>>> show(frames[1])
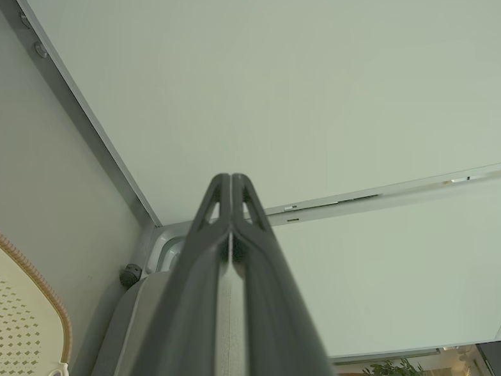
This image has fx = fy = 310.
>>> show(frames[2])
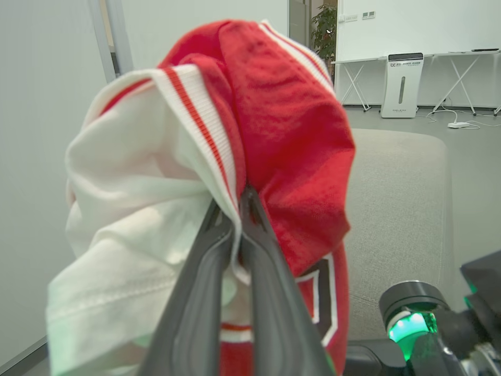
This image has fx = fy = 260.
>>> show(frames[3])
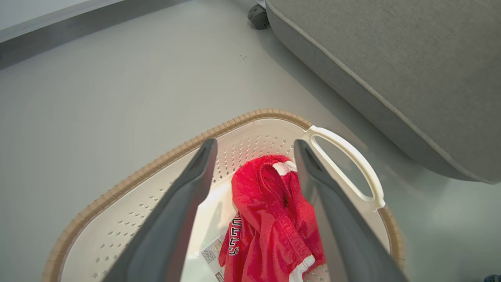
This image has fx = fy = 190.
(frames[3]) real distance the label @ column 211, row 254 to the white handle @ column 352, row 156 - 9in.
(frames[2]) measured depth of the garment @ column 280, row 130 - 3in.
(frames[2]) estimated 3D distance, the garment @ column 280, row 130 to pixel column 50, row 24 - 27in.
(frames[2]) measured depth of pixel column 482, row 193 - 54in.
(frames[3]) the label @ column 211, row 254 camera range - 11in.
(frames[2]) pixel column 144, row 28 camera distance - 26in.
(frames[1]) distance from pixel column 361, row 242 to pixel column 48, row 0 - 40in.
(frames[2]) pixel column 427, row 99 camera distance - 116in.
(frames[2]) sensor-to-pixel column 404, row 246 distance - 18in.
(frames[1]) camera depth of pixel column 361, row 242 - 39in.
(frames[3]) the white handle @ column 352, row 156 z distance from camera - 8in.
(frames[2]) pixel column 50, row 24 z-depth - 19in.
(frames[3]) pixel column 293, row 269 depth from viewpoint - 9in.
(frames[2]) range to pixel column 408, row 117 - 115in.
